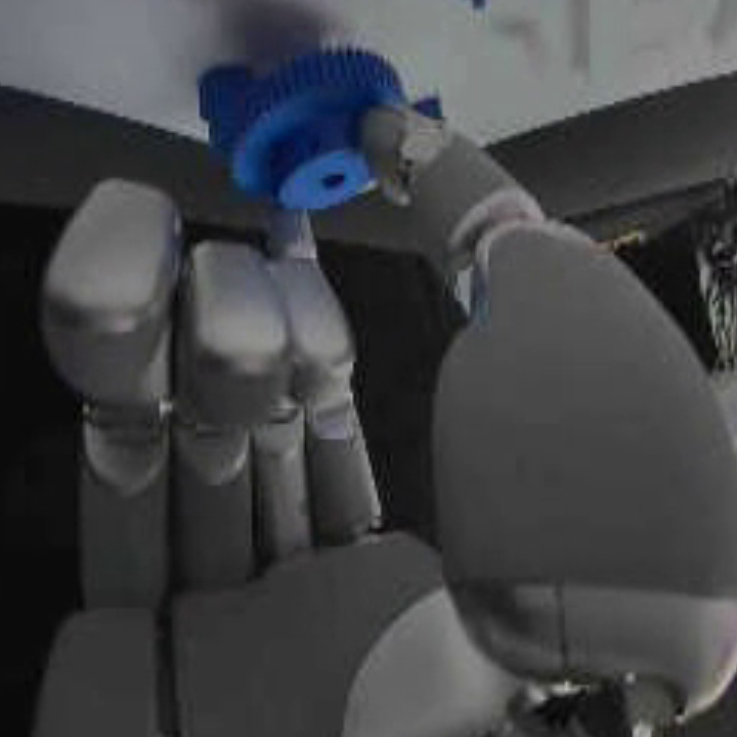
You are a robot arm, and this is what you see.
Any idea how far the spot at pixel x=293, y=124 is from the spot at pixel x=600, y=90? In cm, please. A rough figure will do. 17
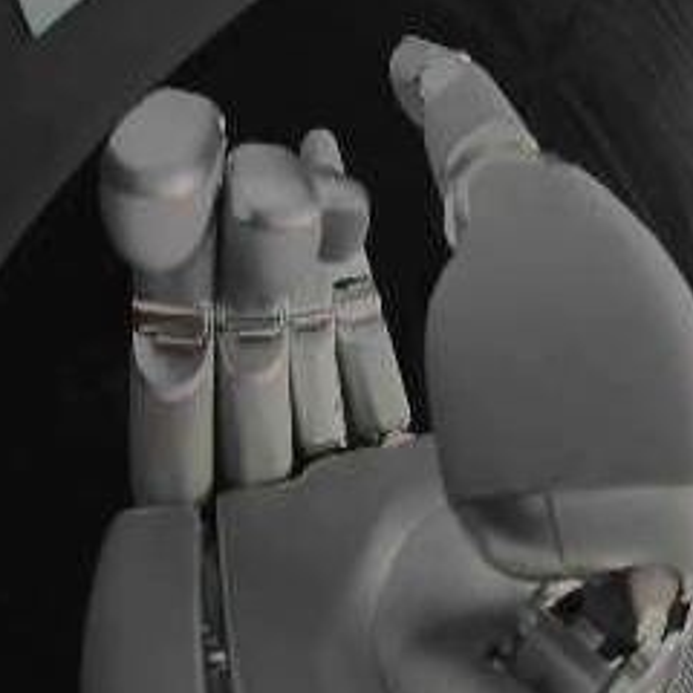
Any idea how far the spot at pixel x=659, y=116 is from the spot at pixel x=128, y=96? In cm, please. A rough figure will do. 173
